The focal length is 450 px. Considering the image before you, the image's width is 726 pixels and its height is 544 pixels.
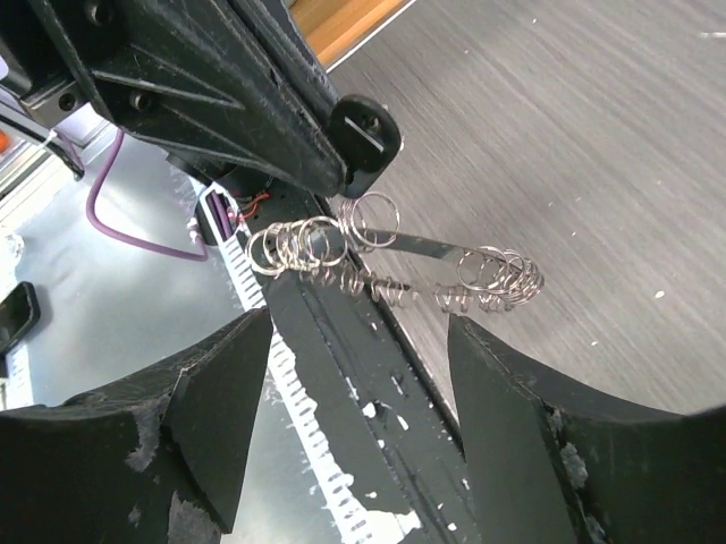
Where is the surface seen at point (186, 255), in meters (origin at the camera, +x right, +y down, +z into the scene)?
(-0.205, -0.018, 0.511)

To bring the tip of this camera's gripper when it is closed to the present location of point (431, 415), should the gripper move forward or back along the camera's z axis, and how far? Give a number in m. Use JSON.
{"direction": "forward", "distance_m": 0.233}

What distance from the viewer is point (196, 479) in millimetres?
88

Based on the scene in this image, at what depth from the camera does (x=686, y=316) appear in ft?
1.085

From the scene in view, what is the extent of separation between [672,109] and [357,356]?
352 mm

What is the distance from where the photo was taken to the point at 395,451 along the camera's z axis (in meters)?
0.384

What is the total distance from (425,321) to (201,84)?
314 millimetres

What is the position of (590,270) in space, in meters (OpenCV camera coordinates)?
(0.187, -0.001, 0.366)

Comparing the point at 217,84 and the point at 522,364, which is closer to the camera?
the point at 522,364

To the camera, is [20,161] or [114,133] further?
[20,161]

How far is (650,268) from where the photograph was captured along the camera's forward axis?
0.349 meters

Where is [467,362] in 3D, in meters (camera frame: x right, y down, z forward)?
(0.028, 0.025, 0.122)

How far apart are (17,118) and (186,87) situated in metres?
0.677

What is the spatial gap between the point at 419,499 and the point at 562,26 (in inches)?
18.40

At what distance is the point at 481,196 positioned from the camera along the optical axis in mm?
423

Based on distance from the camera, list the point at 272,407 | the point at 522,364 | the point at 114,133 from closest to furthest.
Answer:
the point at 522,364 < the point at 272,407 < the point at 114,133

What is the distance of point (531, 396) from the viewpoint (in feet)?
0.264

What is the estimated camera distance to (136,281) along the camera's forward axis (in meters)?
0.569

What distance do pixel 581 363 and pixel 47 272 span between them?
710 millimetres

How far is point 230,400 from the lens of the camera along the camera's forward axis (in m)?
0.109

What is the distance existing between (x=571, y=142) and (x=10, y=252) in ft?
2.626

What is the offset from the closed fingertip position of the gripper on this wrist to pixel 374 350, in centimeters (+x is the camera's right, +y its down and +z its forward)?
(1.2, 5.7, 27.0)

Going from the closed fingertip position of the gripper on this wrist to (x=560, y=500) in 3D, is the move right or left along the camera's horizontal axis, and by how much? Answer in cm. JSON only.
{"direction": "right", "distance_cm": 3.3}

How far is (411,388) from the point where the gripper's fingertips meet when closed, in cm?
26.5

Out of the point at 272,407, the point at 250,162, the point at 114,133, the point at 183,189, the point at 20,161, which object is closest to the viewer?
the point at 250,162

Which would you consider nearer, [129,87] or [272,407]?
[129,87]

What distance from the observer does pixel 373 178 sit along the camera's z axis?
0.141 metres
